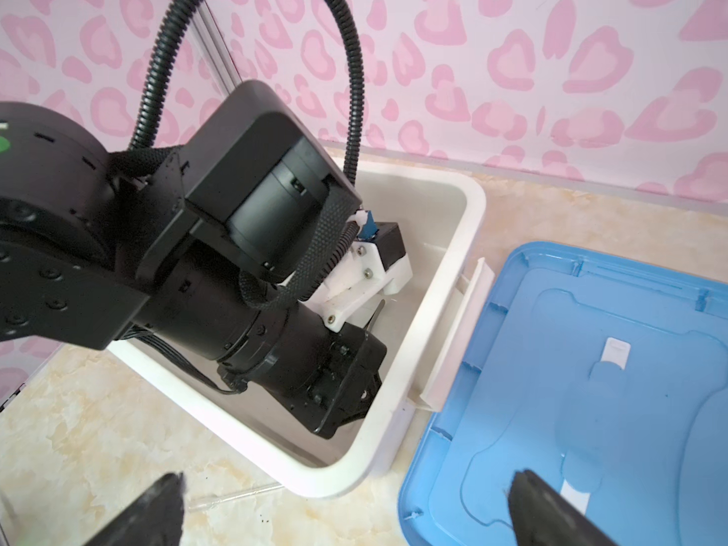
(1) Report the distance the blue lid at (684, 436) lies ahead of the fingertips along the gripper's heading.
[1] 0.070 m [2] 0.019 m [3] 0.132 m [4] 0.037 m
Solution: 3
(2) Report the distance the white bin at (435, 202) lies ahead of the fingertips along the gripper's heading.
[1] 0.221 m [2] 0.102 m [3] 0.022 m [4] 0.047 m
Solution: 1
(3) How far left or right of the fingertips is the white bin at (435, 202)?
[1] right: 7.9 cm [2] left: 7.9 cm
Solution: 1
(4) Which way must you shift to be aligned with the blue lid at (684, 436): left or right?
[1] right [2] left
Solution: 1
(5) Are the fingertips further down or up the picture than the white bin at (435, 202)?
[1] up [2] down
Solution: 2
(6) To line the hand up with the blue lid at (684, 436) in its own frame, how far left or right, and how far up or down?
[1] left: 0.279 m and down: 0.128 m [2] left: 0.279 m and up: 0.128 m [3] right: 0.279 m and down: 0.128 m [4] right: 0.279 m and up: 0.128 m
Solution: 3
